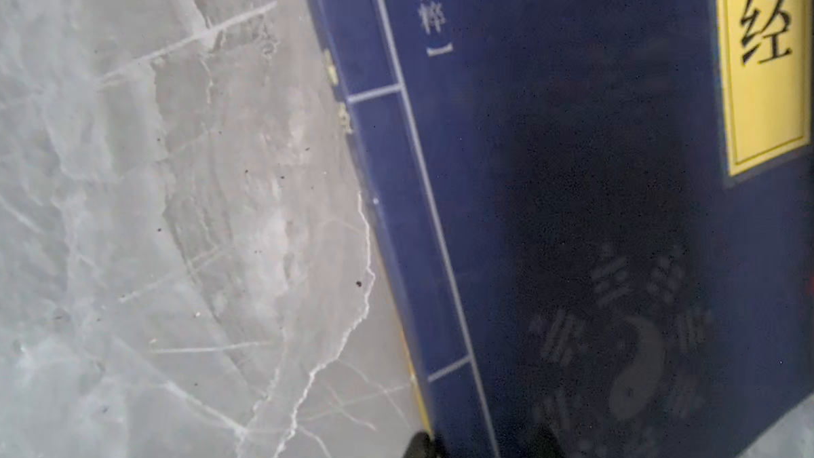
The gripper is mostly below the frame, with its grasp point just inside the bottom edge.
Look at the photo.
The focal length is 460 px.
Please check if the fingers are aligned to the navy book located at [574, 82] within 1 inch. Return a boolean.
False
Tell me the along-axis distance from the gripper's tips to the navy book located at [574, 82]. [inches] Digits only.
1.3
